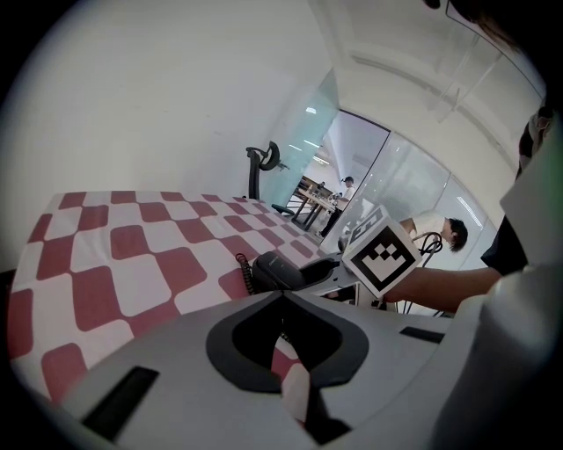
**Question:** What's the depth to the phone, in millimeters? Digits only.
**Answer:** 206

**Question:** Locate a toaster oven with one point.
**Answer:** toaster oven not visible

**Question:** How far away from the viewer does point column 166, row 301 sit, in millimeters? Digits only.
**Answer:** 127

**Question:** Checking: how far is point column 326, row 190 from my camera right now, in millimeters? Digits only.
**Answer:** 2641

